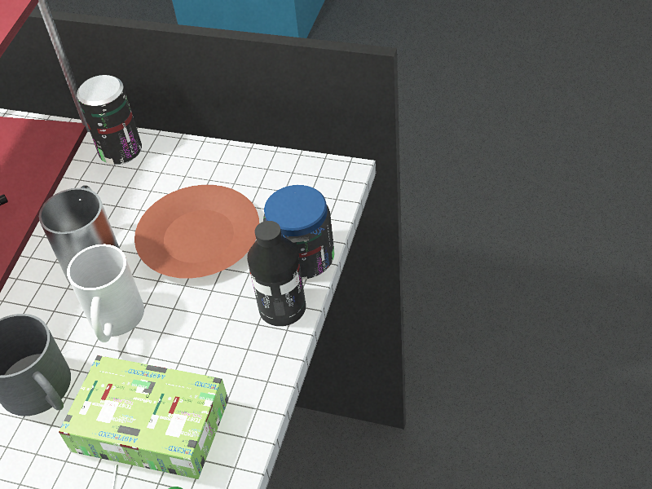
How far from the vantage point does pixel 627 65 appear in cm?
282.9

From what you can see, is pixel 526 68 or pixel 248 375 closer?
pixel 248 375

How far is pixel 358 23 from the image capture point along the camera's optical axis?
309.0 centimetres

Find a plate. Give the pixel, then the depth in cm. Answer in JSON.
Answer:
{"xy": [196, 231], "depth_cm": 123.0}

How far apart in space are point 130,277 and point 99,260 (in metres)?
0.054

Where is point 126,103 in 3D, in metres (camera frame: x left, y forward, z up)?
(0.285, 1.282, 0.201)

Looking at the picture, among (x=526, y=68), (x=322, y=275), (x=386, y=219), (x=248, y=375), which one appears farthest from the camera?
(x=526, y=68)

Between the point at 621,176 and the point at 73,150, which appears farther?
the point at 621,176

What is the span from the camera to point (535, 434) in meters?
2.013

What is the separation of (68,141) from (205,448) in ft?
1.930

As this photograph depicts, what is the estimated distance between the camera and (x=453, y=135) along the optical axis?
2680mm

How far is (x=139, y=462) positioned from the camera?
996mm

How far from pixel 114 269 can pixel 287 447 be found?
101.9 cm

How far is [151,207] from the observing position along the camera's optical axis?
1250 millimetres

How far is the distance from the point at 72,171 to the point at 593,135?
1755mm

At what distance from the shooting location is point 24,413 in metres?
1.057

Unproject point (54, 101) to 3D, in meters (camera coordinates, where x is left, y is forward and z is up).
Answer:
(0.466, 1.535, 0.245)

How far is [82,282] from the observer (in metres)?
1.121
